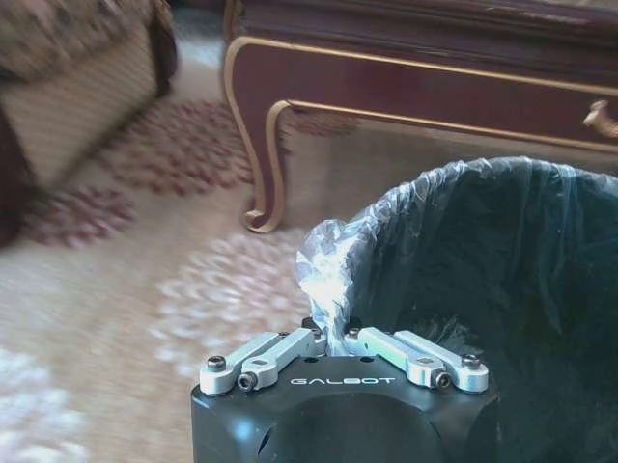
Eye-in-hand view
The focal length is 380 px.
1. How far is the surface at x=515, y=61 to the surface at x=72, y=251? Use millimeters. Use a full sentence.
The distance separating the surface at x=515, y=61 and the surface at x=72, y=251 is roughly 886 millimeters.
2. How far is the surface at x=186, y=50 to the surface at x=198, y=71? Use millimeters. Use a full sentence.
The distance separating the surface at x=186, y=50 and the surface at x=198, y=71 is roughly 296 millimeters.
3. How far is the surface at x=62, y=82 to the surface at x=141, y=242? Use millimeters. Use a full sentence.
The distance separating the surface at x=62, y=82 and the surface at x=141, y=242 is roughly 403 millimeters.
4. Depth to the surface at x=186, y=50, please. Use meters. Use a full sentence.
The depth of the surface at x=186, y=50 is 1.804 meters.
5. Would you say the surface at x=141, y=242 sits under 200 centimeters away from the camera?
Yes
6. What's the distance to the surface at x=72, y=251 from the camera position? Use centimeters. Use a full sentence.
Along the camera's viewing axis, the surface at x=72, y=251 is 77.9 centimeters out.
